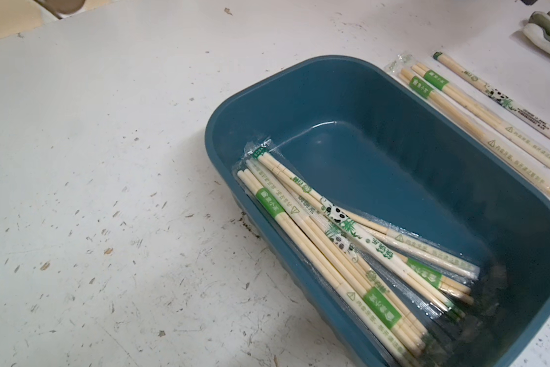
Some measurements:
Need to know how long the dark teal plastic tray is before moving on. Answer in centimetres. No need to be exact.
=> 25 centimeters
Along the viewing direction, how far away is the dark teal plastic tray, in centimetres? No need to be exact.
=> 33 centimeters
